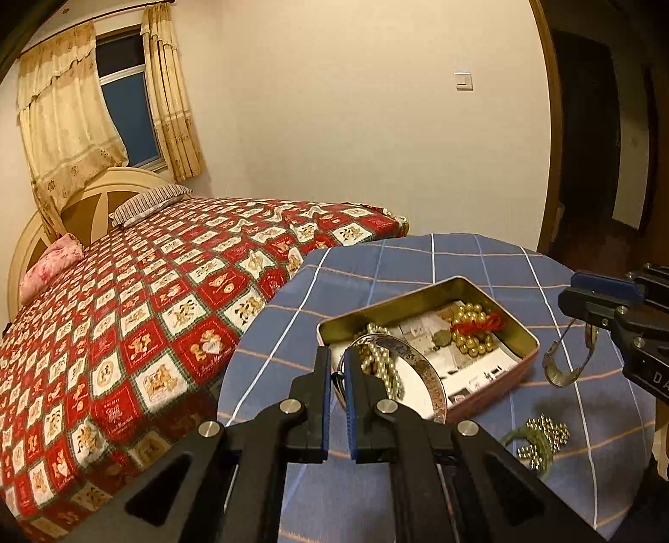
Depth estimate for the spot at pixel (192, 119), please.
around 177cm

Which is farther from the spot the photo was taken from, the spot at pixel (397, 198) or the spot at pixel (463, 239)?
the spot at pixel (397, 198)

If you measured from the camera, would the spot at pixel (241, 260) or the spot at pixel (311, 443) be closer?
the spot at pixel (311, 443)

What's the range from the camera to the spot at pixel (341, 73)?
around 130cm

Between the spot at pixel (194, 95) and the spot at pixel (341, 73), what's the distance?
around 140cm

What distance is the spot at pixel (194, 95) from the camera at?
around 172cm

